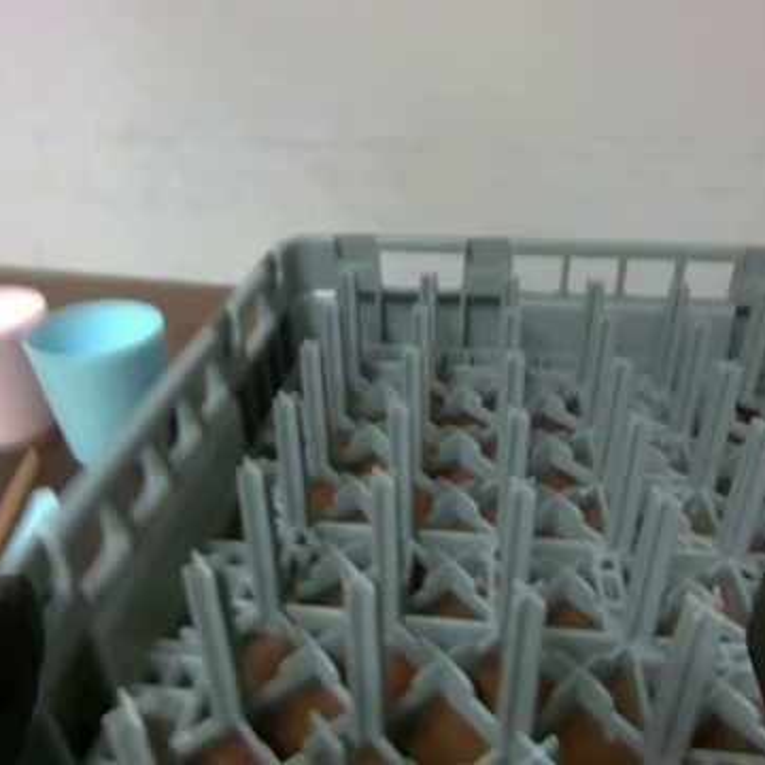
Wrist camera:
If the robot turns its camera a little to the left, does the light blue cup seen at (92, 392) move toward the middle of the view?
yes
To get farther from the light blue cup, which way should the gripper slide sideways in the camera's view, left or right?
right
